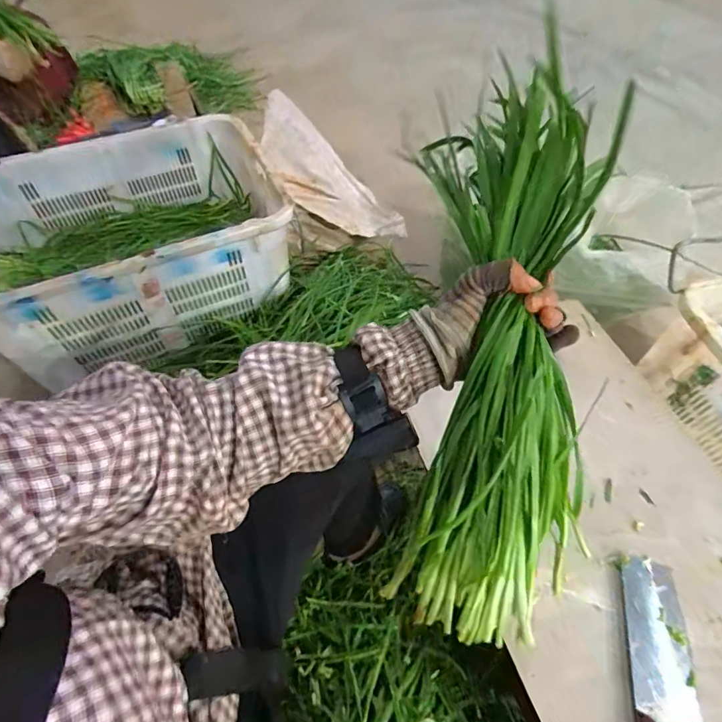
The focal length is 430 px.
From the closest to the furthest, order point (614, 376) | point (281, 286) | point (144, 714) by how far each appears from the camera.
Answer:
point (144, 714) < point (614, 376) < point (281, 286)

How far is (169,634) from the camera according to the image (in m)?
0.346

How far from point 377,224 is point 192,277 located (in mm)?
580

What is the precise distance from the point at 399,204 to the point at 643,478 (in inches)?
44.16

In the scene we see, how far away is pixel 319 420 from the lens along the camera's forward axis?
330mm

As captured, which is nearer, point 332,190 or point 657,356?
point 657,356

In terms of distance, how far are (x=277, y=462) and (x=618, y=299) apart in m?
0.866

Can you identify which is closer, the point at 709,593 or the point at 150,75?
the point at 709,593

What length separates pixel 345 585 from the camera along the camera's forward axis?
2.397ft

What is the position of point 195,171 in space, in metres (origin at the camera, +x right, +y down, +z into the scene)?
(-0.426, -0.487, 1.108)

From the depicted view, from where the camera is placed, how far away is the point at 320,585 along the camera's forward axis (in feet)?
2.343

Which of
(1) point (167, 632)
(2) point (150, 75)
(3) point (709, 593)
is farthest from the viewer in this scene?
(2) point (150, 75)

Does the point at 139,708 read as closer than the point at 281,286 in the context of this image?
Yes

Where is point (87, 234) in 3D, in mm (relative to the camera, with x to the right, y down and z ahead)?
(-671, -310, 1052)

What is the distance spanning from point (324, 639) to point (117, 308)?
702 mm

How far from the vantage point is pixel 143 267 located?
2.607 ft

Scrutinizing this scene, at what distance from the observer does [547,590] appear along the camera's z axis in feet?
1.799

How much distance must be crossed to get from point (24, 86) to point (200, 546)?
1298 millimetres

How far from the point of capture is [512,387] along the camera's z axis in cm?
32.3

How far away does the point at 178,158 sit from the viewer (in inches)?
41.76

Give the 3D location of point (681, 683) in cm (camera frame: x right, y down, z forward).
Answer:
(36.5, 36.9, 49.7)

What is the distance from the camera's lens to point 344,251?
1280 mm

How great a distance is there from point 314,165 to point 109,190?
1.736ft
